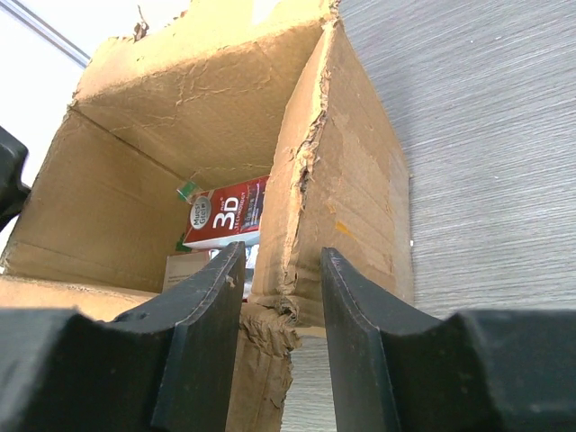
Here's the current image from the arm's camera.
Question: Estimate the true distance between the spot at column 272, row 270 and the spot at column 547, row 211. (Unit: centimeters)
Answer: 22

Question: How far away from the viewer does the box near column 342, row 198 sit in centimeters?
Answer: 17

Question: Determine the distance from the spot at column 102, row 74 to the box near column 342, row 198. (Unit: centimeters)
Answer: 23

